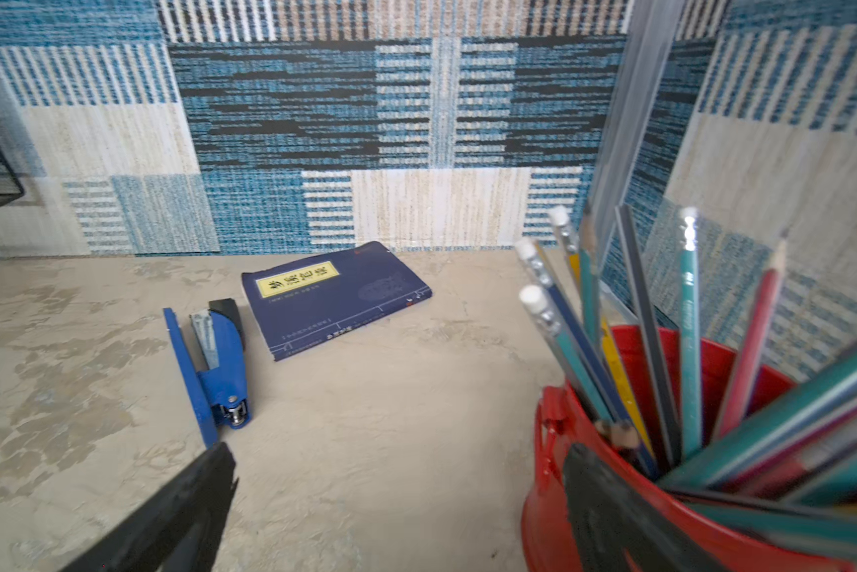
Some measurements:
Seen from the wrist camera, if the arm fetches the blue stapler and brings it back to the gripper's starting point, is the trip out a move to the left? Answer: Yes
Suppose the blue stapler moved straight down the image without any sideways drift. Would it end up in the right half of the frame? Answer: No
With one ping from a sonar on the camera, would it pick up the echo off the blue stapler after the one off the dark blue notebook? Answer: No
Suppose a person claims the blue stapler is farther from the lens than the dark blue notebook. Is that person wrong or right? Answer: Wrong
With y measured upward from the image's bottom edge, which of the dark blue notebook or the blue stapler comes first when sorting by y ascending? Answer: The blue stapler
